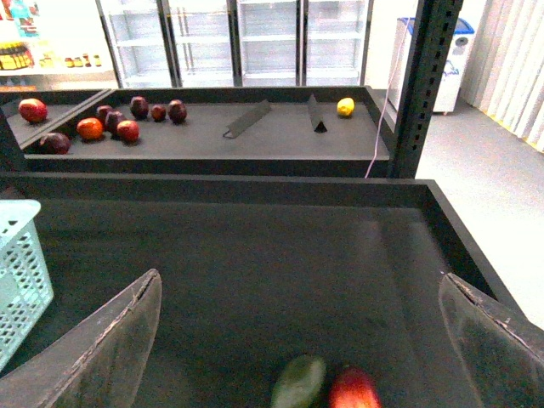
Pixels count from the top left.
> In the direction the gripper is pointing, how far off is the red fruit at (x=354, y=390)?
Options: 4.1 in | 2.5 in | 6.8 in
6.8 in
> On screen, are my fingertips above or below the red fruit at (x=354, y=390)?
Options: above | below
above
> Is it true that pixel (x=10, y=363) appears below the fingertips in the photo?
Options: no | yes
yes
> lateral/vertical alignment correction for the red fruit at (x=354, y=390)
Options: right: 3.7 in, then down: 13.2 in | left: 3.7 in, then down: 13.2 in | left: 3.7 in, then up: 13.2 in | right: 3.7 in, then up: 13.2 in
right: 3.7 in, then down: 13.2 in
